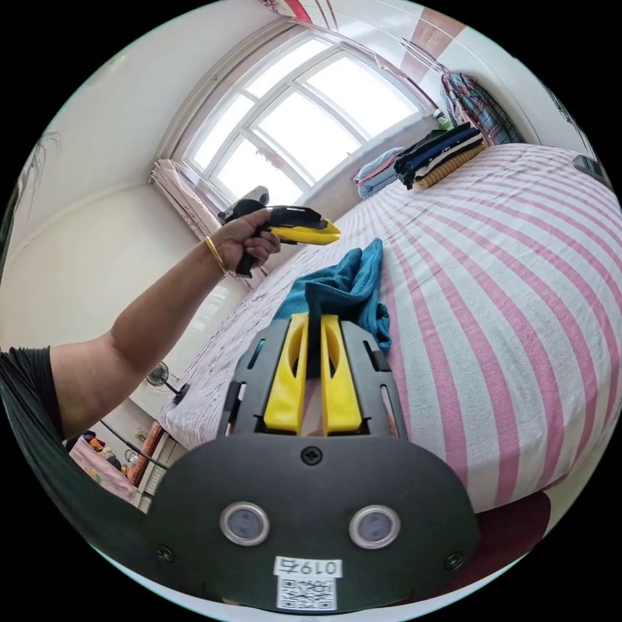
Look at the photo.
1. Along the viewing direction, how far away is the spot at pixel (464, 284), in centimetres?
Close to 18.6 centimetres.
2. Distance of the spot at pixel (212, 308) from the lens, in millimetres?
Looks like 2465 millimetres.
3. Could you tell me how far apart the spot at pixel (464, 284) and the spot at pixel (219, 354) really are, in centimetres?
Estimated: 142.9 centimetres.
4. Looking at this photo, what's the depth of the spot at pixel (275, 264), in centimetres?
Roughly 299.1 centimetres from the viewpoint.
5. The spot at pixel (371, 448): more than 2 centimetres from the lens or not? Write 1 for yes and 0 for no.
1
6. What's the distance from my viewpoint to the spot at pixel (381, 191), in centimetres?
The camera is 128.2 centimetres from the spot at pixel (381, 191).
